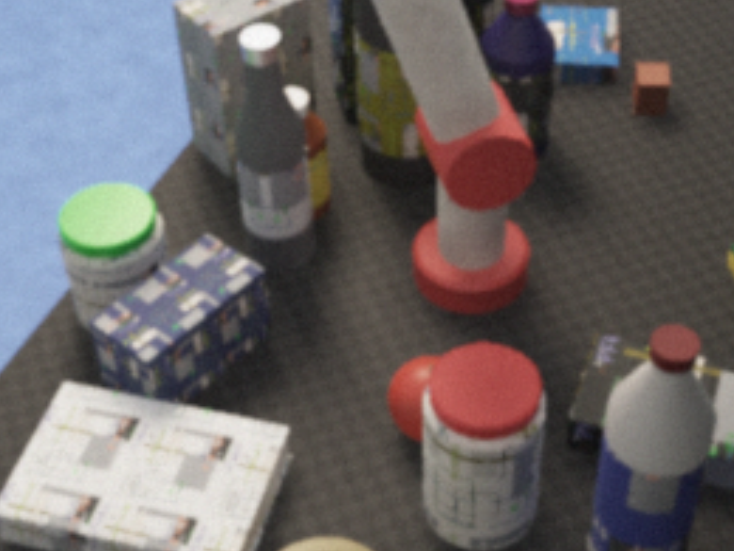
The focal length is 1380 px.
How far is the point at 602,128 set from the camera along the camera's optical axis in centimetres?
135.2

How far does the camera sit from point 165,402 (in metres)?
1.078

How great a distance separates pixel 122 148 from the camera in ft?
8.239

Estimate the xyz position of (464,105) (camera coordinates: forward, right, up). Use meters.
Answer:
(1.040, 0.073, 0.127)

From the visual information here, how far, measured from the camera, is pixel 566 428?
3.583ft

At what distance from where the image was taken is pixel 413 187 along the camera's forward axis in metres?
1.295

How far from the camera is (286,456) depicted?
42.25 inches

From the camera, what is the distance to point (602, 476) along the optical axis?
0.940 meters

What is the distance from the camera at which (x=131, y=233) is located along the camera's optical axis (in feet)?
3.634

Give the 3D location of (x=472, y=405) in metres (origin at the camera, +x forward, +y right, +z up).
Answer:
(0.927, 0.071, -0.087)

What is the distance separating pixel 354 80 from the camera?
4.355ft

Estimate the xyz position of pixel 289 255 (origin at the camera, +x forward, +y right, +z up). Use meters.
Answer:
(1.212, -0.068, 0.017)
